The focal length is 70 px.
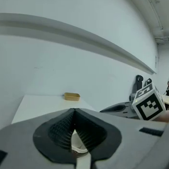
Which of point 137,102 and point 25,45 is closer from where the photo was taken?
point 137,102

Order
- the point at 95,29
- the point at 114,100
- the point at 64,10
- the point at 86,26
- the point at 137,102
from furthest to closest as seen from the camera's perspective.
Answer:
1. the point at 114,100
2. the point at 95,29
3. the point at 86,26
4. the point at 64,10
5. the point at 137,102

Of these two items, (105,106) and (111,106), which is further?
(105,106)

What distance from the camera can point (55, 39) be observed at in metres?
0.628

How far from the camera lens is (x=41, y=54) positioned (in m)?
0.594

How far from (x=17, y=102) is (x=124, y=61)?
1.784m

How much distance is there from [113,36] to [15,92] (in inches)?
53.60

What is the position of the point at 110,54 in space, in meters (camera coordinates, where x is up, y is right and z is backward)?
(0.472, 0.429, -1.077)

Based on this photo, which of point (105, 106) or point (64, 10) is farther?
point (105, 106)

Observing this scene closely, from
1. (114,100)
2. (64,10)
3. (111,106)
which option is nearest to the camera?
(111,106)

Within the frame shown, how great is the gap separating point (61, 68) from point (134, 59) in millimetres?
1632

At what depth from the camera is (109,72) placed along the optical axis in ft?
3.750

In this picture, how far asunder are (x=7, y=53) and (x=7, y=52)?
15mm

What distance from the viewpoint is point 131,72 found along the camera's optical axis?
1548mm

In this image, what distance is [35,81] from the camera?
629 millimetres

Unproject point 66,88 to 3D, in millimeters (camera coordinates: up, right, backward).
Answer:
(-50, -206, -824)

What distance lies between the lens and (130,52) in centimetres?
113.4

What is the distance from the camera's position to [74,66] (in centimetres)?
80.8

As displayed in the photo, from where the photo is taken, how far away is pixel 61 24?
1.700 ft

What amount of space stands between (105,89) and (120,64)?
562mm

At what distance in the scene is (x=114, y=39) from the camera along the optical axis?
33.86 inches

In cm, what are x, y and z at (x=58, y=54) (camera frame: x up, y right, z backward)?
(31.3, -27.1, -68.2)

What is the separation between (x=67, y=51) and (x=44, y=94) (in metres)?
0.548
